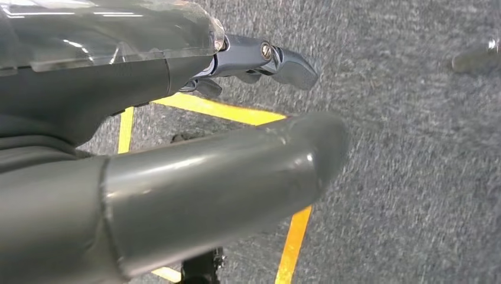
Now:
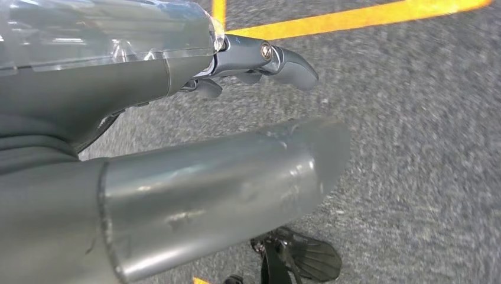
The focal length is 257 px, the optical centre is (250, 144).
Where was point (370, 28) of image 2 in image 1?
out of view
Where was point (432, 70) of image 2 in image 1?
out of view
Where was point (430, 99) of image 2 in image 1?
out of view
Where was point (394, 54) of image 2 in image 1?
out of view
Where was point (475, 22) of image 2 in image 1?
out of view
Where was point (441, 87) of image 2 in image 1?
out of view
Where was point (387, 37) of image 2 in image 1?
out of view
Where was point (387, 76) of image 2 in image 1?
out of view
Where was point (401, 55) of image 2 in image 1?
out of view
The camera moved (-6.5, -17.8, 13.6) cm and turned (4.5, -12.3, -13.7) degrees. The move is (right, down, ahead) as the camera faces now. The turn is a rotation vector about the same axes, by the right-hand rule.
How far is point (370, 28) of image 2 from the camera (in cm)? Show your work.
Match in image 1: out of view, so can't triangulate
Estimated depth ≈ 31.3 cm
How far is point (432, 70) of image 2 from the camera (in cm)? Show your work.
Match in image 1: out of view, so can't triangulate
Estimated depth ≈ 28.1 cm
